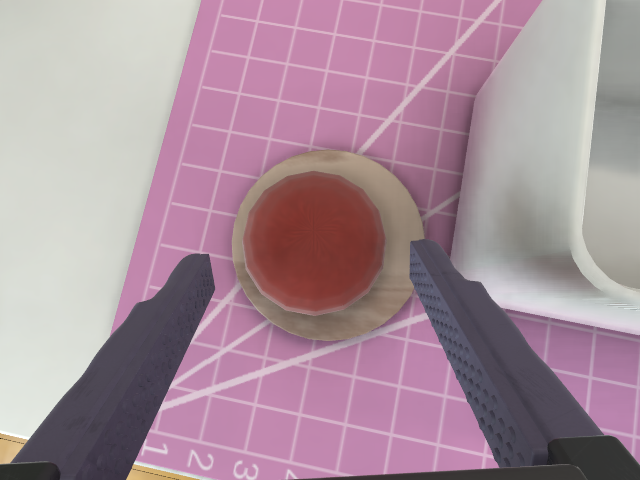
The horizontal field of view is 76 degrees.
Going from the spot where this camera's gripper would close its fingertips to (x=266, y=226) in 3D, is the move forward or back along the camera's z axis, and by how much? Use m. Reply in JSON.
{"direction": "forward", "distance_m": 0.024}

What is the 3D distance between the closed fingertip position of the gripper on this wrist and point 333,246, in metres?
0.022

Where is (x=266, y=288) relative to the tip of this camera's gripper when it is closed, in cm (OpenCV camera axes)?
(-2.2, 1.3, 2.6)

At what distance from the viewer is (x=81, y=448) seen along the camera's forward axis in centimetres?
7.8

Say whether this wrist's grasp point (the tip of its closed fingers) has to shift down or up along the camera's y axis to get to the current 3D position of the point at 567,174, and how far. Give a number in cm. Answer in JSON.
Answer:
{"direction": "up", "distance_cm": 3.0}

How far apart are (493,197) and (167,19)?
0.233 meters

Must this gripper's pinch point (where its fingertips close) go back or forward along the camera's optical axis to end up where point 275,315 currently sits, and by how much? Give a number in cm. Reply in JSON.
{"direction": "forward", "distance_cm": 5.7}

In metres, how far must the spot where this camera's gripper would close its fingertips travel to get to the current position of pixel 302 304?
0.031

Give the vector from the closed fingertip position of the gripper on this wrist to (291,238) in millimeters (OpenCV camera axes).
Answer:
(-9, -11, 18)

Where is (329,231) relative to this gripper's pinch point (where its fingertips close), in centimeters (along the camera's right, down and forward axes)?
(0.8, -1.4, 1.9)

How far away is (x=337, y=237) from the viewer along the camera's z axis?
18.6 cm

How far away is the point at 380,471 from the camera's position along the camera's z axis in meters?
0.218

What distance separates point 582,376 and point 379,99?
0.641 ft

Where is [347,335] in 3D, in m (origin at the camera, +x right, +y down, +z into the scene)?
(0.015, 0.052, 0.222)

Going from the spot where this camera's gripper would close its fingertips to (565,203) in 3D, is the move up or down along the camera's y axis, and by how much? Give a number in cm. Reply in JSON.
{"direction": "up", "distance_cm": 2.1}

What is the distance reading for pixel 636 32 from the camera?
18.6cm

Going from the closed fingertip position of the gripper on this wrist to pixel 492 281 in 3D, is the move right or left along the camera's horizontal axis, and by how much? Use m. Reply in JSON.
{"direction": "right", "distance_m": 0.077}

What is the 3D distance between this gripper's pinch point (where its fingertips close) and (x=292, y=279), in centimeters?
2.2

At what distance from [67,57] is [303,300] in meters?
0.226

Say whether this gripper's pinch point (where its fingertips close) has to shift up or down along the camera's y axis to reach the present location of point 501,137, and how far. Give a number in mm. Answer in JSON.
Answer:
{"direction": "up", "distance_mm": 56}
